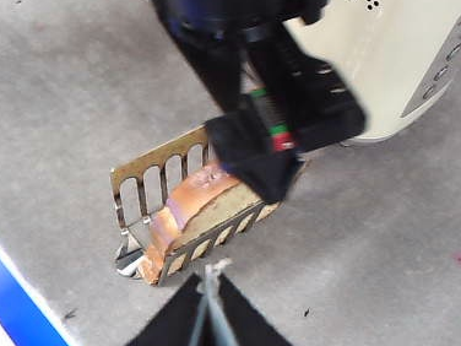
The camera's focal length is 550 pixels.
- Which direction on screen, down or up, brings the toaster at (428, 7) to the rack at (184, 198)?
- down
- If the robot picked up the toaster at (428, 7), which horizontal direction would it need to carry it to reach the rack at (184, 198)?
- left
